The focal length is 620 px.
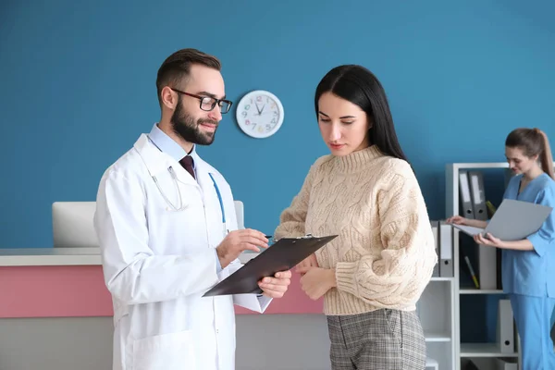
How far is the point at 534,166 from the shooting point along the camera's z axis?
377 centimetres

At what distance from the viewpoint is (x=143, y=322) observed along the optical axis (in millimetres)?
1634

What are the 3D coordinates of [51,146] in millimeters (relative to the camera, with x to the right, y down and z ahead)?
(-1692, -287, 4602)

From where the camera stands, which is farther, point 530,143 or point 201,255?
point 530,143

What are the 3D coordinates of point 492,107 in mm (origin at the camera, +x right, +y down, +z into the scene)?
(1612, -579, 4609)

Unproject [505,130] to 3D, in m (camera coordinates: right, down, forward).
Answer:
(1.70, -0.40, 4.59)

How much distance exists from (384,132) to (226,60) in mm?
3151

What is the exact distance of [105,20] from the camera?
4.60 meters

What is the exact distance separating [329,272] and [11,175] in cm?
369

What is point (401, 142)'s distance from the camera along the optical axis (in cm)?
459

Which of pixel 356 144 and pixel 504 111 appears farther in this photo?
pixel 504 111

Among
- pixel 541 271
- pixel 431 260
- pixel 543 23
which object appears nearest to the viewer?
pixel 431 260

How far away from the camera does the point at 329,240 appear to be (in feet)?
4.90

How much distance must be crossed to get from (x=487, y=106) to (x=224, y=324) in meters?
3.49

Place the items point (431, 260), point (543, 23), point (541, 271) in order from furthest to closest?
point (543, 23) → point (541, 271) → point (431, 260)

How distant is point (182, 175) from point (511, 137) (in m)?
2.69

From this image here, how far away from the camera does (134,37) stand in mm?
4602

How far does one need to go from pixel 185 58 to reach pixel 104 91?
120 inches

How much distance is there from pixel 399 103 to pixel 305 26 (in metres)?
0.91

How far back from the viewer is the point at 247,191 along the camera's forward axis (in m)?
4.63

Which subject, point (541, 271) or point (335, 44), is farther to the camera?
point (335, 44)

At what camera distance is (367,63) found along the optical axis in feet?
15.1

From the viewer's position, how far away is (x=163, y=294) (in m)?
1.54
